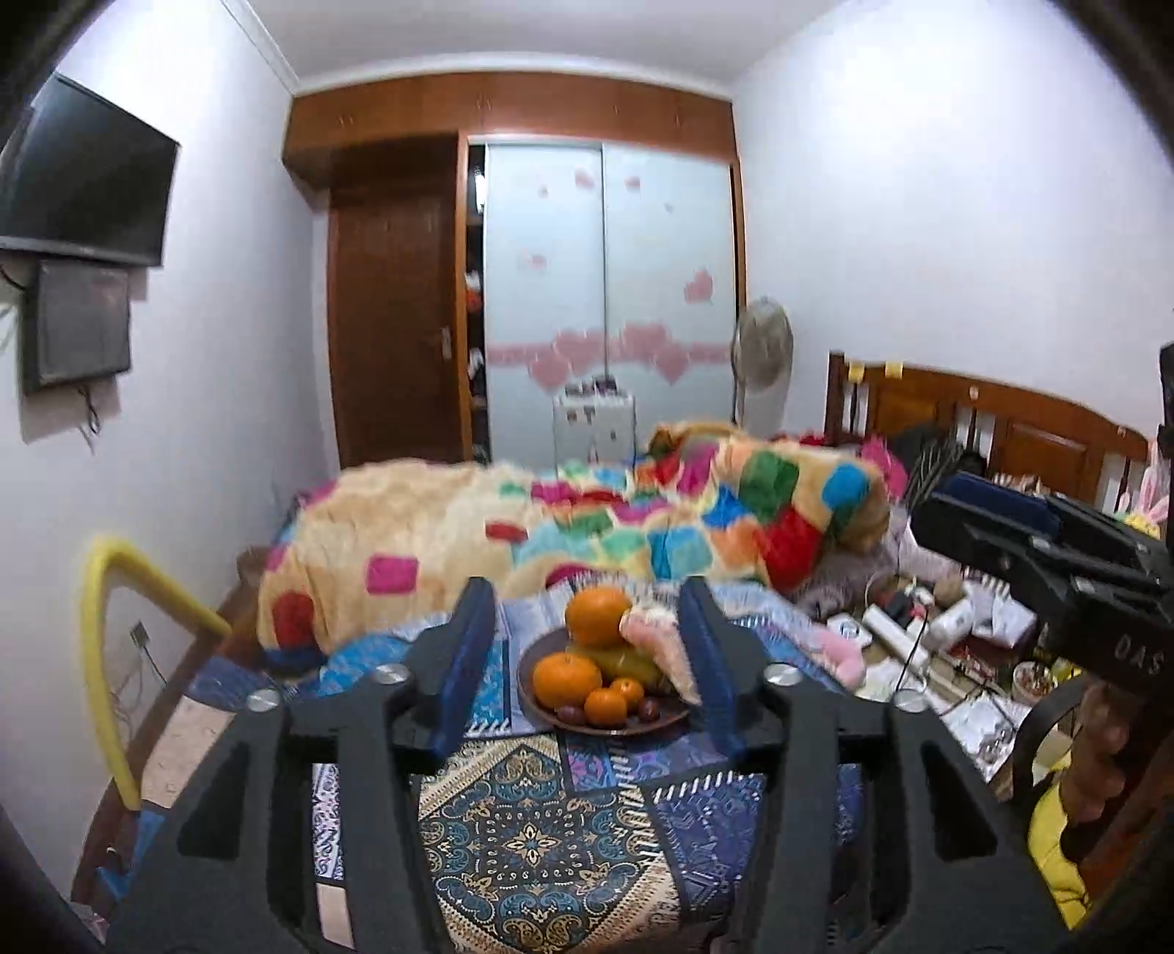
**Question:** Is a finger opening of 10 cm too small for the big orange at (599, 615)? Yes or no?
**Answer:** no

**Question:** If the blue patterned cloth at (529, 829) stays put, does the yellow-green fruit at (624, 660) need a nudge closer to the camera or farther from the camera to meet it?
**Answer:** closer

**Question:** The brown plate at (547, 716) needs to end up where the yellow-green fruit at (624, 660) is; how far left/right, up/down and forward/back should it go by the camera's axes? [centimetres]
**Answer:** right: 7.0 cm, up: 3.2 cm, forward: 5.4 cm

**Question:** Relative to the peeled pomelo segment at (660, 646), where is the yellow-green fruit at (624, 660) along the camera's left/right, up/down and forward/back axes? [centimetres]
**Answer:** left: 3.0 cm, down: 2.3 cm, forward: 2.2 cm

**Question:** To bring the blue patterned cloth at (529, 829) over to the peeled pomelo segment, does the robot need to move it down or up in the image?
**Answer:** up

